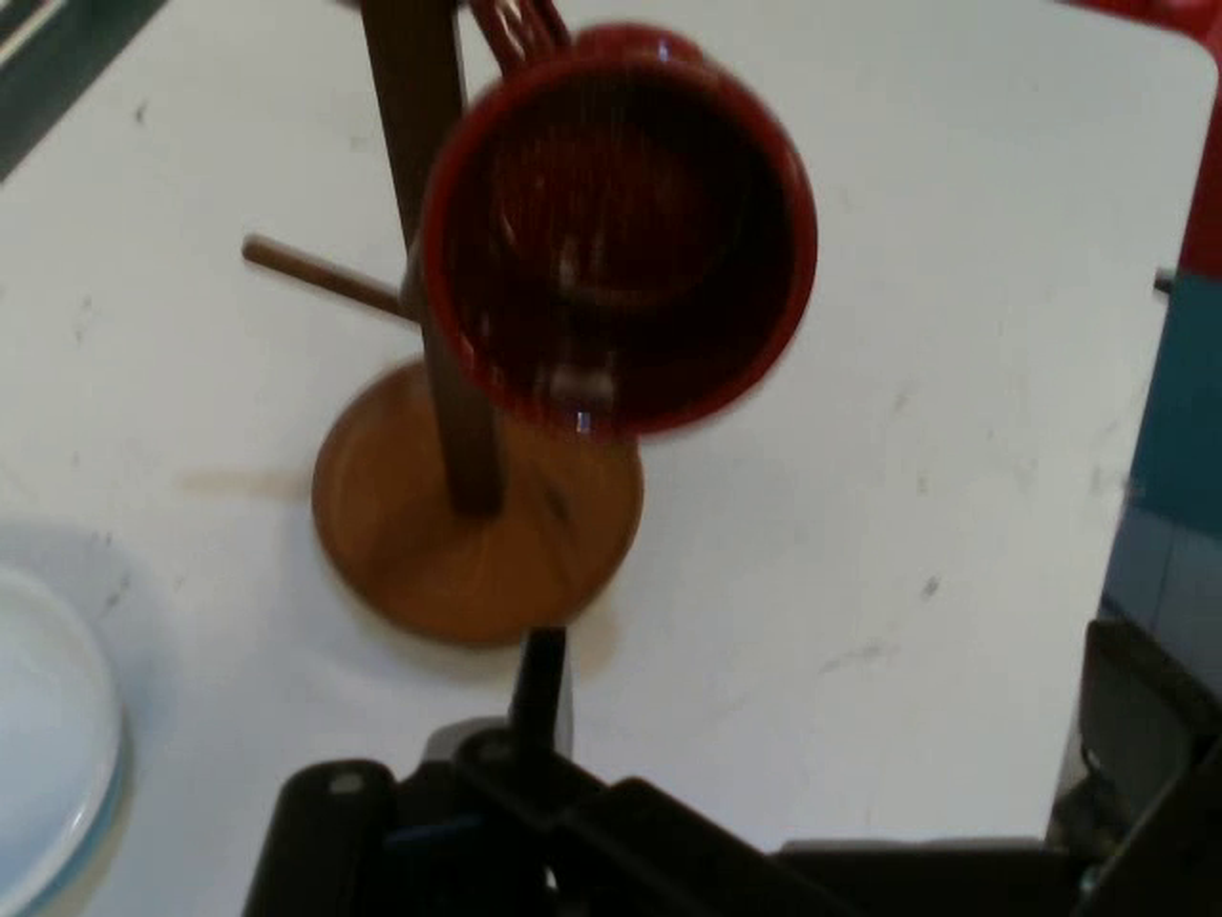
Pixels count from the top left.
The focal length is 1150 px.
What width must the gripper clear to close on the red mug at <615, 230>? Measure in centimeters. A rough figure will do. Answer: 10 centimeters or so.
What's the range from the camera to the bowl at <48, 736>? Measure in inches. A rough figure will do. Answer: It's roughly 18 inches from the lens.
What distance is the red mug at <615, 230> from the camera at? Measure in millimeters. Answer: Around 357 millimeters.
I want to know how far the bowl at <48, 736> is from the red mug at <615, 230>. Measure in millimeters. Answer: Approximately 313 millimeters.
